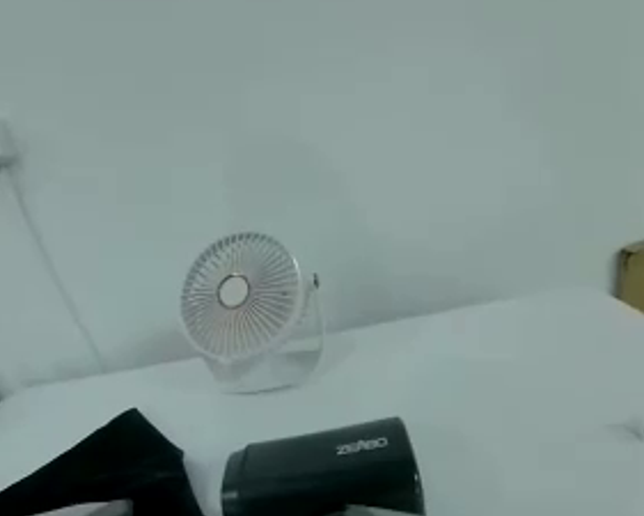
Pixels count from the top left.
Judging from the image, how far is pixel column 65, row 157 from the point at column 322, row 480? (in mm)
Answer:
644 mm
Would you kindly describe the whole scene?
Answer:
A small round white fan on a stand sits on a white surface next to a plain, pale wall. In the foreground are a dark cylindrical object with light lettering and a black item at the lower left. A cord hangs along the wall on the left, and part of a brown box-like object is visible at the right edge.
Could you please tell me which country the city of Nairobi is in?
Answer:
Nairobi is in Kenya.
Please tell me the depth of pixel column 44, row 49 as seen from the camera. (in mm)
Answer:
459 mm
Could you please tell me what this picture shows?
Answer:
The picture shows a small white fan on a white surface against a pale wall, with a dark cylindrical object and a black item in front of it.
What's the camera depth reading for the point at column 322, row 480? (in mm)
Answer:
162 mm
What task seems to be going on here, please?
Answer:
Possibly handling items on a table.
